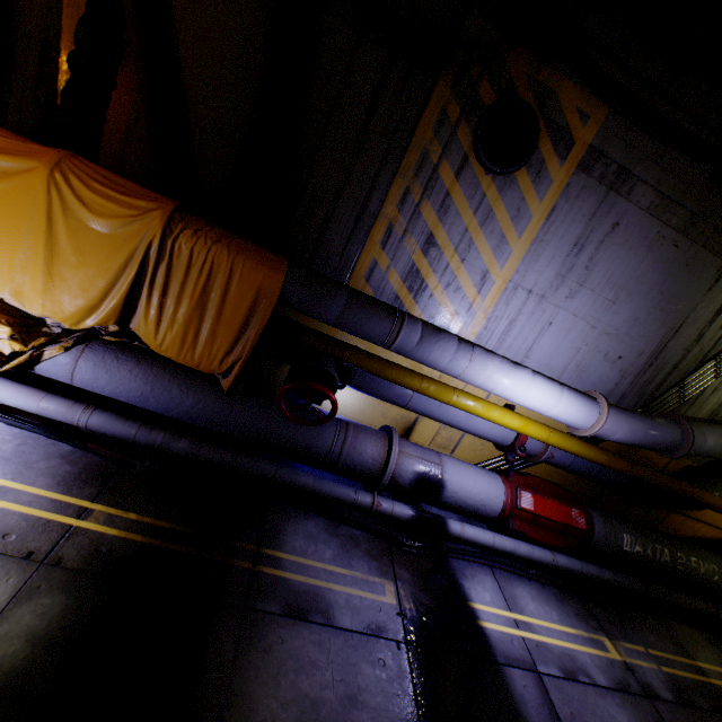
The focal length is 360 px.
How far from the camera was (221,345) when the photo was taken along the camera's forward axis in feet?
13.0

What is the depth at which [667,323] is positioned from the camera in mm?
5609

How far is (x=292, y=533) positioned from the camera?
3805mm

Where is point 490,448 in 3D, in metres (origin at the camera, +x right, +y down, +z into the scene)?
(2.23, 1.51, 6.23)

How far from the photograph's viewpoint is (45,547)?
2703mm

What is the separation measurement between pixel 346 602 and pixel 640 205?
6.09 metres

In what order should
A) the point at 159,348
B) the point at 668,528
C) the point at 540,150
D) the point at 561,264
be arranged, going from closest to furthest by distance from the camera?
the point at 159,348
the point at 540,150
the point at 561,264
the point at 668,528

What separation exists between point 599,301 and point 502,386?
7.88 feet

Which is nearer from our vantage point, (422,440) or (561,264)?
(561,264)

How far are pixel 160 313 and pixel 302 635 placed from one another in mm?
3301

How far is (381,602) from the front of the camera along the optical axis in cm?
353

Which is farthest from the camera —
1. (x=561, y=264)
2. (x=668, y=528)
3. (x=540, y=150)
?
(x=668, y=528)

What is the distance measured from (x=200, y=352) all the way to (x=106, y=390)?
3.61 feet

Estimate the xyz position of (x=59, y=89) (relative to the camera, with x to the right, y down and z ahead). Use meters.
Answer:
(-3.33, -3.00, 3.99)

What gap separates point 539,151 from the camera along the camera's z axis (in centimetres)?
458

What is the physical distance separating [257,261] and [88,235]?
156cm

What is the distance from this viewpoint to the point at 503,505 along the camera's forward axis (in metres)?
5.05

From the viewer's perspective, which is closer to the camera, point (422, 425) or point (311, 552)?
point (311, 552)

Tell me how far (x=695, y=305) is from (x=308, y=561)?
661cm

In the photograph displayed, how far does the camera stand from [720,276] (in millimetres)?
5395

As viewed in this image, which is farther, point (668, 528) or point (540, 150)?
point (668, 528)

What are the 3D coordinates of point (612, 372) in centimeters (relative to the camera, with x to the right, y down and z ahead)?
(407, 19, 586)

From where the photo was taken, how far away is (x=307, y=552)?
12.0 feet
